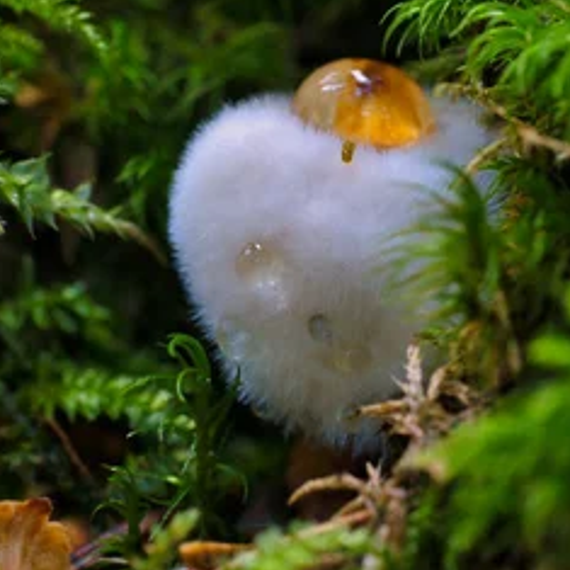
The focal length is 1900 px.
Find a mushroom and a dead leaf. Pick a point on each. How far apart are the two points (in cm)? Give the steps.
Mushroom: pixel (316, 238), depth ≈ 10.9 cm
Dead leaf: pixel (23, 544), depth ≈ 11.0 cm
Difference across the image ≈ 2.4 cm
Depth difference = 11.0 - 10.9 = 0.1 cm
Distance = sqrt(difference across the image^2 + depth difference^2) = sqrt(2.4^2 + 0.1^2) = 2.4 cm
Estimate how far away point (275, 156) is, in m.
0.111
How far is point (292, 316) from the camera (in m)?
0.110
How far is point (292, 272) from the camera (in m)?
0.110
